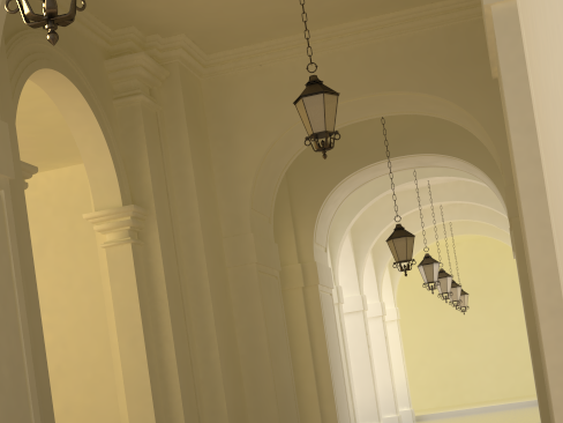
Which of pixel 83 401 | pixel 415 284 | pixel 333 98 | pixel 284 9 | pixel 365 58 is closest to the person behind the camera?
pixel 333 98

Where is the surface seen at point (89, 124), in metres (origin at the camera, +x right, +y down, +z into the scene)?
(-2.32, -1.03, 12.43)

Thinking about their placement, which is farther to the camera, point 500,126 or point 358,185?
point 358,185

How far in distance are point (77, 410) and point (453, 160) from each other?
868cm

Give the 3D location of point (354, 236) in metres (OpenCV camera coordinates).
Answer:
(2.01, 0.71, 27.97)

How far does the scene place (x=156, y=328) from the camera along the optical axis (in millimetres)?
12798

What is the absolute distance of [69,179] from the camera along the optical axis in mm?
20249

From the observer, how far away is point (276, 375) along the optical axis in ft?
47.4

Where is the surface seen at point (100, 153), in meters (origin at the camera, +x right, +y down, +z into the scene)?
(-2.22, -0.70, 12.61)

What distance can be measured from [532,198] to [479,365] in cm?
3523

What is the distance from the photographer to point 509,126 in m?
5.45

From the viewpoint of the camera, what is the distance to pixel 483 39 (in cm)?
1413

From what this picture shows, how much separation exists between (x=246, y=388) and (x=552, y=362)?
9.40 m

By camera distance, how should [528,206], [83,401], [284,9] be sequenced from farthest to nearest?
1. [83,401]
2. [284,9]
3. [528,206]

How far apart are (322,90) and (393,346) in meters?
25.2

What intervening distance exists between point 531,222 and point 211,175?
9.64 metres

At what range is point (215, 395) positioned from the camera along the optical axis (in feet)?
43.6

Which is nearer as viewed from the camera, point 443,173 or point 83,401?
point 83,401

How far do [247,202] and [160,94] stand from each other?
1936 mm

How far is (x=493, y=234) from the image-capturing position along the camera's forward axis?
114 ft

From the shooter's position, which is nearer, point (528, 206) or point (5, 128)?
point (528, 206)

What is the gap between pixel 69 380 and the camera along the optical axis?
19677mm

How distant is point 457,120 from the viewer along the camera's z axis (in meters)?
15.2
